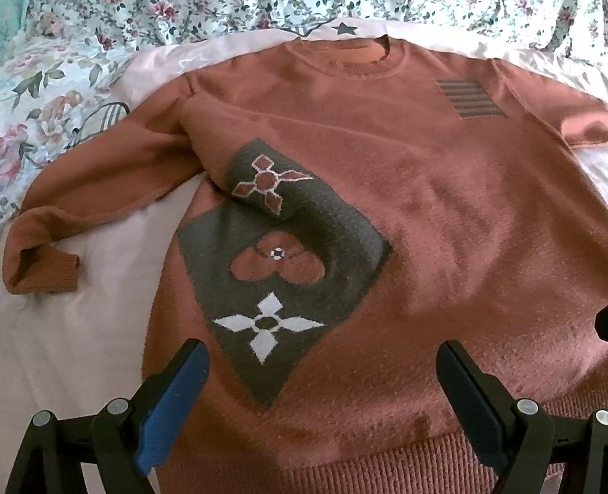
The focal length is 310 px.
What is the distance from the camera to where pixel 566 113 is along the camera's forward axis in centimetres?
31.4

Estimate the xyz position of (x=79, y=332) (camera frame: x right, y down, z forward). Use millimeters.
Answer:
(-206, 75, 220)

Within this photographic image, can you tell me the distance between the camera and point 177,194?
29.5cm

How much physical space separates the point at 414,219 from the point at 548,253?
128 mm

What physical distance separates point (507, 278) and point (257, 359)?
0.190 m

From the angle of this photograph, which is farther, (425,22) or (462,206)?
(425,22)

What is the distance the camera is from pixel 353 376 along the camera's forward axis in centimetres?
16.6

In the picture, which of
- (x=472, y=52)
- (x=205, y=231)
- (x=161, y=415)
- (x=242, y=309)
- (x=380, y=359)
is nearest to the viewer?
(x=161, y=415)

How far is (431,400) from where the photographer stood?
0.157 meters

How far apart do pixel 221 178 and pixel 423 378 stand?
0.703 feet

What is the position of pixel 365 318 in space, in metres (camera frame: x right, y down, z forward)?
(0.038, 0.044, 0.187)

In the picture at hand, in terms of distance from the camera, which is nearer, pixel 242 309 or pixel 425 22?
pixel 242 309

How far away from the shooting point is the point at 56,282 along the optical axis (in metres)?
0.227

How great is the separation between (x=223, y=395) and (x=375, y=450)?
0.096m

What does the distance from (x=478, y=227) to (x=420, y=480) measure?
0.194 meters

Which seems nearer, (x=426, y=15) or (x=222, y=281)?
(x=222, y=281)

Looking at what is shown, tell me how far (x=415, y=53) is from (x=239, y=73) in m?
0.259

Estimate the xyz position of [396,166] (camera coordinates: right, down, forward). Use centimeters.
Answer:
(8.2, -7.3, 26.3)

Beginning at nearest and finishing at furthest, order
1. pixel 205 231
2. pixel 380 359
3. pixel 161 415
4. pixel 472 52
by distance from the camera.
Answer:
pixel 161 415
pixel 380 359
pixel 205 231
pixel 472 52

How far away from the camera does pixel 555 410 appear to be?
0.137 m

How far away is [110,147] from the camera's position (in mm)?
285

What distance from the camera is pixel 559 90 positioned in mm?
349

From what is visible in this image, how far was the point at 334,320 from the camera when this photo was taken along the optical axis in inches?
7.43
